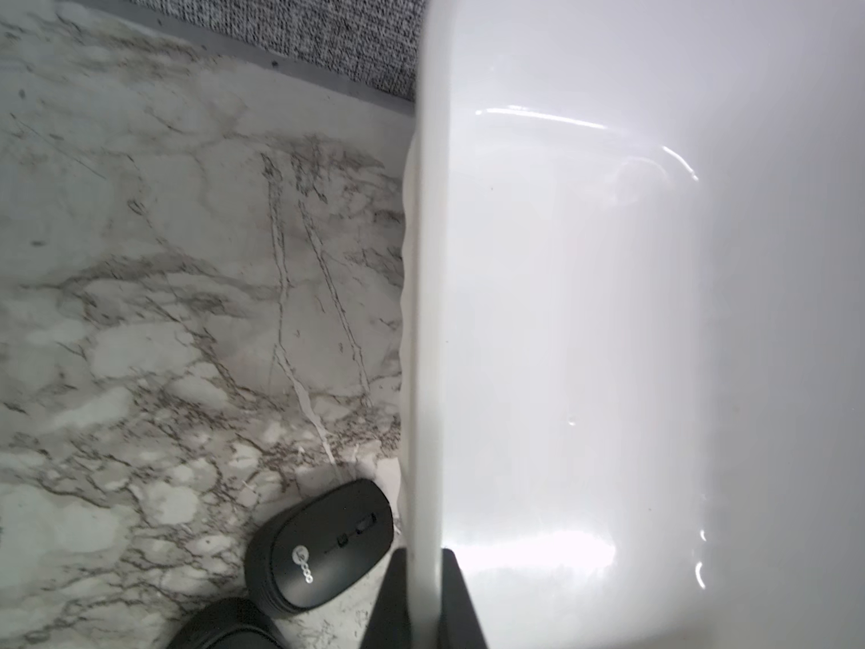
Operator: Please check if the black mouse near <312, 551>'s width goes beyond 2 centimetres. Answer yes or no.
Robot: Yes.
